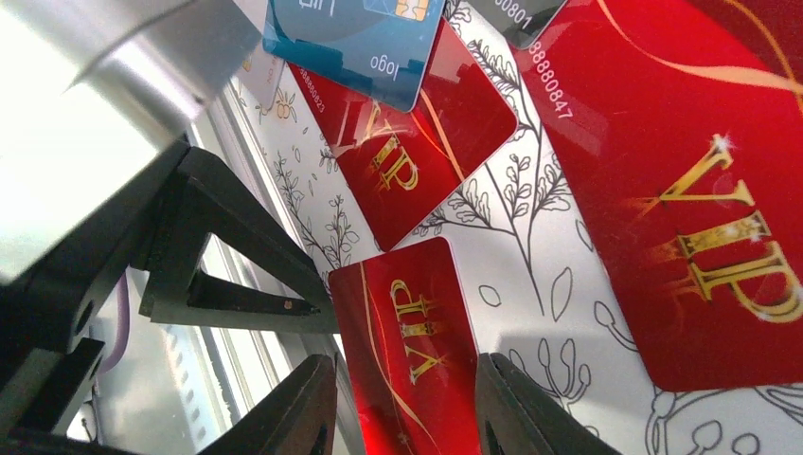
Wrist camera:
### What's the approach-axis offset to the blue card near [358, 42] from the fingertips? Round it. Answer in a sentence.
Measured along the approach axis, the fingertips are short of the blue card near [358, 42] by 6 cm.

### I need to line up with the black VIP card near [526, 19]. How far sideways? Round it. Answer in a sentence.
Centering the tool tip on the black VIP card near [526, 19] calls for a sideways translation of 2 cm right.

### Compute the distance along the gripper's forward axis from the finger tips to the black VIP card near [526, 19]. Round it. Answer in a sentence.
Depth-wise, along the approach, the black VIP card near [526, 19] lies in front of the fingers by 2 cm.

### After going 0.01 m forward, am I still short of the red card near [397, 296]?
yes

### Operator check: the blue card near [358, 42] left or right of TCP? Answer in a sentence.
For alignment with the blue card near [358, 42], the direction of travel is left.

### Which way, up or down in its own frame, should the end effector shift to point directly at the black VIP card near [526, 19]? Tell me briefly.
The gripper should go up.

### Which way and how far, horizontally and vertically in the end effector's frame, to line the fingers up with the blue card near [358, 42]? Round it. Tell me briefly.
It's 2 cm left and 7 cm up.

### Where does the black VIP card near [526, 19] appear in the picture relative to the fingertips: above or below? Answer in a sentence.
The black VIP card near [526, 19] appears above the fingertips in the picture.

